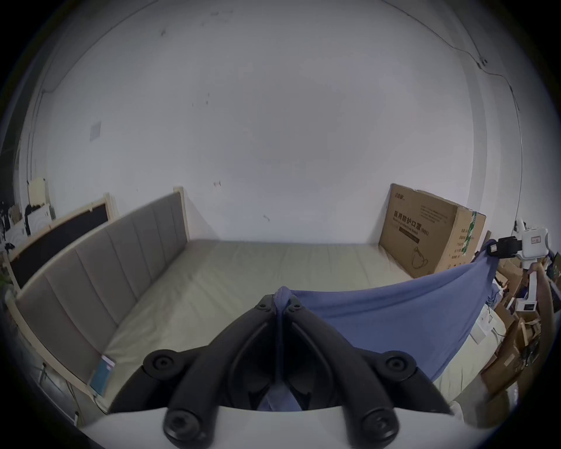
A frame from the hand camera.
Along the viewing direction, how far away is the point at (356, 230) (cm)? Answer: 119.3
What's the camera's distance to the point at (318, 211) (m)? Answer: 1.128
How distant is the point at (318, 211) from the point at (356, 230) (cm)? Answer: 36.1
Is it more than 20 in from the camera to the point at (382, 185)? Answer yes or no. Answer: yes
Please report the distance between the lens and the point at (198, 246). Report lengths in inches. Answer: 41.1
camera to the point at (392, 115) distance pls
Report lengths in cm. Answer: 86.0
